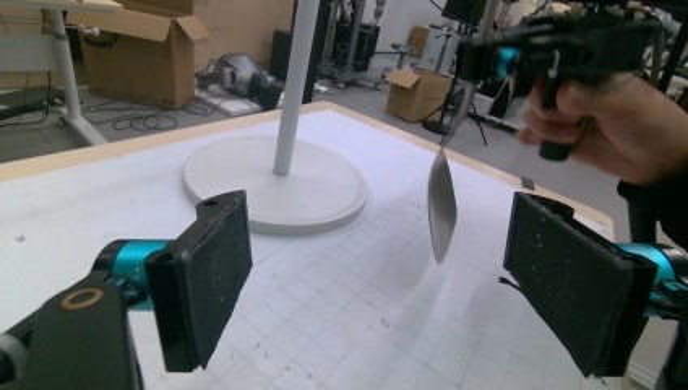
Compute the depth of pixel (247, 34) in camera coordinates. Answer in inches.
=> Around 116.8 inches.
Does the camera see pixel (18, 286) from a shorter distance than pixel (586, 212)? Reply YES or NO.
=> YES.
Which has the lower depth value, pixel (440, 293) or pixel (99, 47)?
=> Pixel (440, 293) is closest.
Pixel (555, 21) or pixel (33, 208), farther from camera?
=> Looks like pixel (33, 208).
